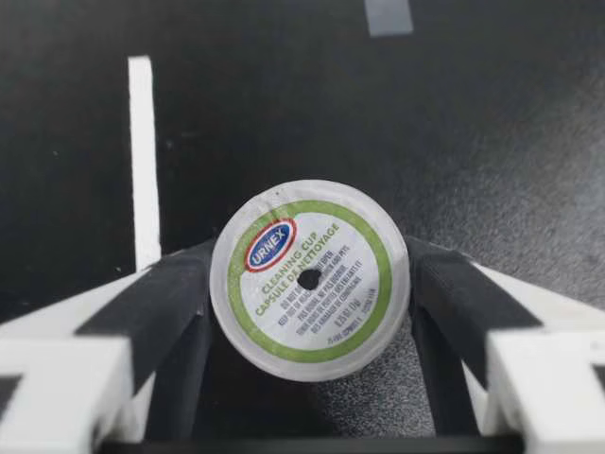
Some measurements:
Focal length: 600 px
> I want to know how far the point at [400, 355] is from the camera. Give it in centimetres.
20.9 cm.
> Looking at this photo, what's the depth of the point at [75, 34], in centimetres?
About 23.3 cm from the camera.
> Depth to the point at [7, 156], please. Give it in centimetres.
Estimated at 22.1 cm.
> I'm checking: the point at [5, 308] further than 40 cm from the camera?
No
